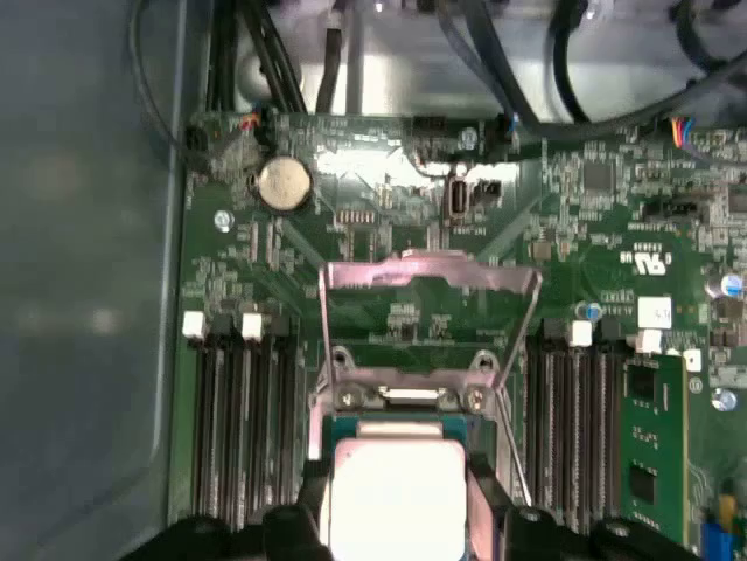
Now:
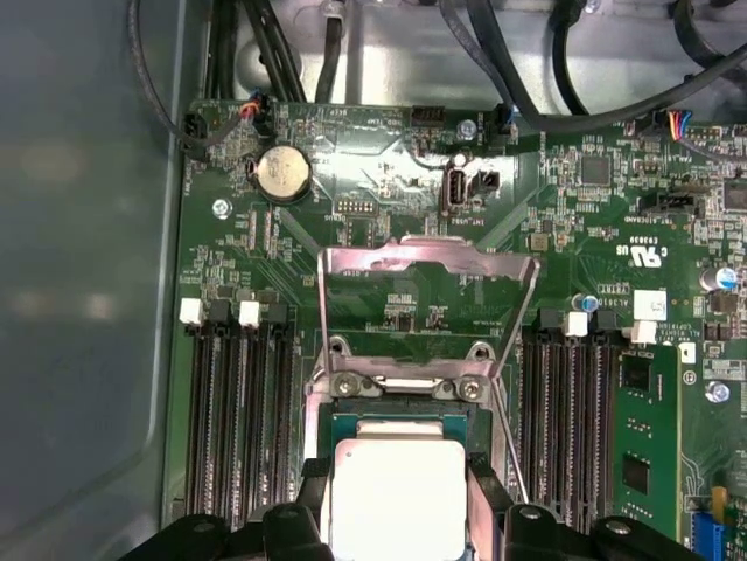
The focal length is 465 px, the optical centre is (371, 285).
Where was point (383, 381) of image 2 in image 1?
[386, 392]
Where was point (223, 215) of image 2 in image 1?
[225, 228]
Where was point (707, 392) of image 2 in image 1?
[714, 400]
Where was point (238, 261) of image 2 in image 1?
[240, 273]
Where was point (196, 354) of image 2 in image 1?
[200, 368]
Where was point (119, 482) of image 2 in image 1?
[124, 496]
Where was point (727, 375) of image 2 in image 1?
[734, 383]
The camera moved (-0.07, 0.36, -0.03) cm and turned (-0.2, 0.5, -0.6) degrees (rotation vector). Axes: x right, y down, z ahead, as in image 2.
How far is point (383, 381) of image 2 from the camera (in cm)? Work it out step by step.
In image 1: (386, 392)
Lens distortion: small
With the camera's turn undone = (386, 392) rotated by (0.2, -0.5, 0.6) degrees = (381, 390)
Disparity in y = 390 − 381 = 9 px, too small to triangulate
Depth by eye ≈ 16.7 cm
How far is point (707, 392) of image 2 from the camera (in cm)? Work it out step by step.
In image 1: (714, 400)
Lens distortion: small
With the camera's turn undone = (714, 400) rotated by (0.2, -0.5, 0.6) degrees = (706, 401)
Disparity in y = 401 − 392 = 9 px, too small to triangulate
Depth by eye ≈ 17.8 cm
